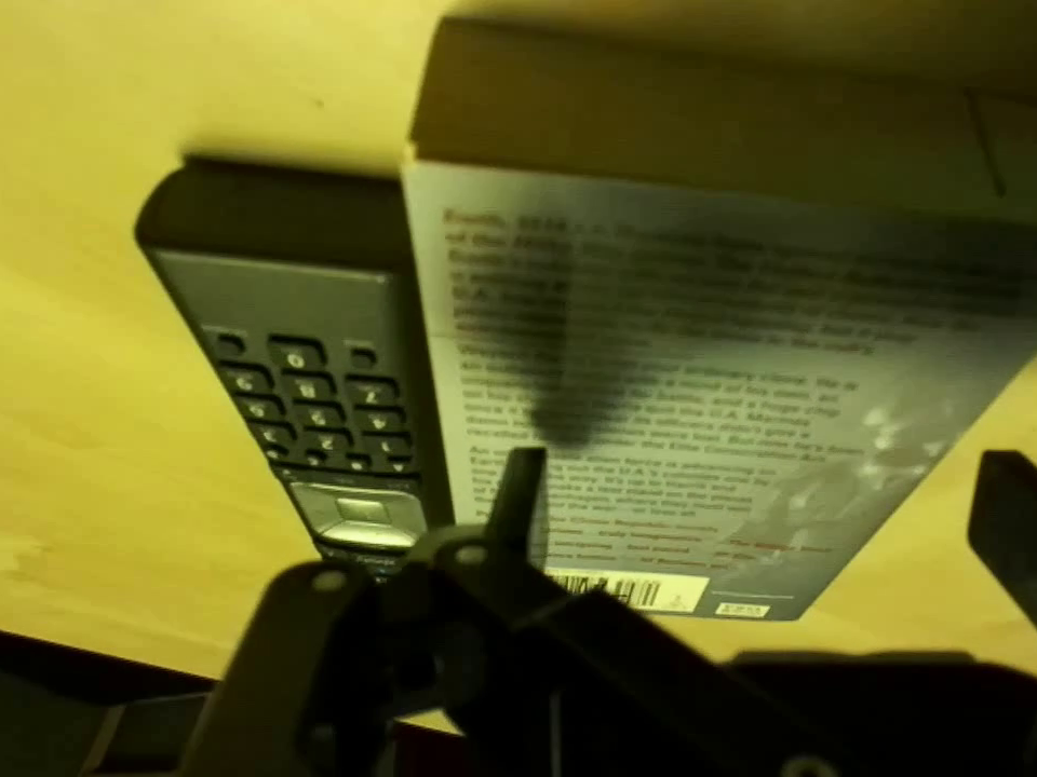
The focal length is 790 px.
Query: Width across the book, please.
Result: 10.0 centimetres
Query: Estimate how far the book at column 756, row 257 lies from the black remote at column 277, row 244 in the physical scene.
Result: 8.3 centimetres
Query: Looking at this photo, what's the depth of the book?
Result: 11.6 centimetres
